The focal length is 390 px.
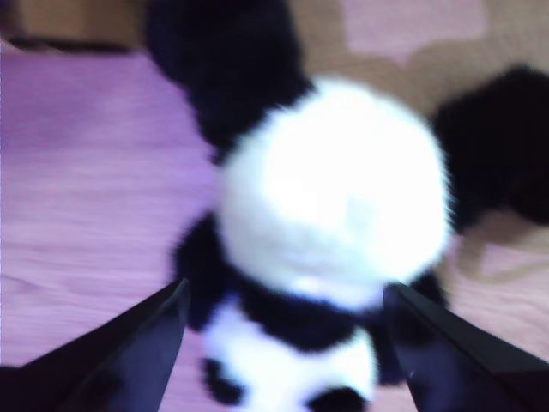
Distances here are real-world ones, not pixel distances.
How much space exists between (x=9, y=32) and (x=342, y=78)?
0.166m

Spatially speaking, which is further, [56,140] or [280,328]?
[56,140]

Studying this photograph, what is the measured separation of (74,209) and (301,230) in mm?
143

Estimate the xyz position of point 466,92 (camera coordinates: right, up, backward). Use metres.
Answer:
(0.077, 0.047, -0.163)

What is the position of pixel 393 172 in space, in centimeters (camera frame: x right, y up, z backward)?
(4.1, 1.2, -13.9)

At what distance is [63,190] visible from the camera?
21.6 centimetres

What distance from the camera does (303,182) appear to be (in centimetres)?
14.0

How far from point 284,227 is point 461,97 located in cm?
9.4

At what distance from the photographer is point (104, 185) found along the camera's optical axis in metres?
0.210

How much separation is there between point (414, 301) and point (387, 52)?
0.107 m

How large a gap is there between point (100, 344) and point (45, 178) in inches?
6.48

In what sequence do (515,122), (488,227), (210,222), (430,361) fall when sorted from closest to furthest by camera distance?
(430,361) < (515,122) < (488,227) < (210,222)

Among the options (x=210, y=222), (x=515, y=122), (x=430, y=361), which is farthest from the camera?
(x=210, y=222)

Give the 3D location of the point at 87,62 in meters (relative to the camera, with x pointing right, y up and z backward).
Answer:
(-0.094, 0.071, -0.194)

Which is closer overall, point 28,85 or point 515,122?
point 515,122

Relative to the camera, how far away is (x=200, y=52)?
6.08 inches

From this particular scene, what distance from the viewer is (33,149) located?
0.213 meters

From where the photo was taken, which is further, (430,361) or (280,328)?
(280,328)

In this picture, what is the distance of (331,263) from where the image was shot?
5.72 inches

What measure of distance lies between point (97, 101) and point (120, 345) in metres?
0.151

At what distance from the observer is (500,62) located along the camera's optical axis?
0.158 meters

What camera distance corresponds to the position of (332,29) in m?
0.167

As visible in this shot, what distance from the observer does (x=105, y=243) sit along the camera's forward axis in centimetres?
21.9
